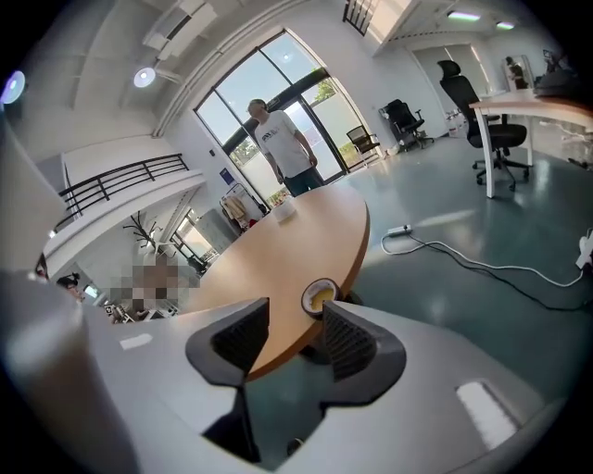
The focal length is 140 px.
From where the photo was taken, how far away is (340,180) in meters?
3.546

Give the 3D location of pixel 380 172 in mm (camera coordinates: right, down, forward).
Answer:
(1636, -1155, 2378)

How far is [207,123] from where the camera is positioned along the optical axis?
3243 millimetres

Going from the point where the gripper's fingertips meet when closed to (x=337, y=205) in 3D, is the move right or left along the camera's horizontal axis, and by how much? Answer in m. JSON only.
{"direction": "right", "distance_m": 0.141}

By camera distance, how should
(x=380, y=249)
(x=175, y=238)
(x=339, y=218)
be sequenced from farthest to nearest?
(x=175, y=238), (x=380, y=249), (x=339, y=218)

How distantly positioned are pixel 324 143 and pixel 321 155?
33.0 cm

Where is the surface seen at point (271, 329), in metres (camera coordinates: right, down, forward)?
(-0.040, 0.160, 0.201)

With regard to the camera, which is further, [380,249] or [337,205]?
[380,249]

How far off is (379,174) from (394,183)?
68.8cm

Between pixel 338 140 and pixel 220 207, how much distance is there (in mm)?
4092

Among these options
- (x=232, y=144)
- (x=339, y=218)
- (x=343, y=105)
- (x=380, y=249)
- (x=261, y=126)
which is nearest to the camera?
(x=339, y=218)

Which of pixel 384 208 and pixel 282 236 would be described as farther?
pixel 384 208

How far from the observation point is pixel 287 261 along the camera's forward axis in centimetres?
34.9

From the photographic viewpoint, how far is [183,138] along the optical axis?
10.505 ft

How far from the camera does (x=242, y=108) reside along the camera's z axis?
301.9 cm

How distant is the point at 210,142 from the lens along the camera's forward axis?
3266 mm

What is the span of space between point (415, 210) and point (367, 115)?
9.599 ft

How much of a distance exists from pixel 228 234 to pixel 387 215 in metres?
4.540

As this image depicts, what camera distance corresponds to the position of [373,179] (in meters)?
2.322

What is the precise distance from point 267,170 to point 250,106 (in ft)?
8.825

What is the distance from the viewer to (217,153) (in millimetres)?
3414

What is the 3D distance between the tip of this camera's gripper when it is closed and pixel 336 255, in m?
0.175

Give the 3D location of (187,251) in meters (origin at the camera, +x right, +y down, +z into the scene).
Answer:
(-5.444, 0.987, 5.937)

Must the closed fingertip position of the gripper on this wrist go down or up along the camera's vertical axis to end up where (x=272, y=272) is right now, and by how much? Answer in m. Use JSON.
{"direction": "down", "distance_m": 0.052}

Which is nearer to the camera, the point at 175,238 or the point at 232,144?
the point at 232,144

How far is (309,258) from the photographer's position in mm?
304

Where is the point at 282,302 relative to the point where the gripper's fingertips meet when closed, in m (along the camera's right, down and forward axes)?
(-0.020, 0.077, 0.134)
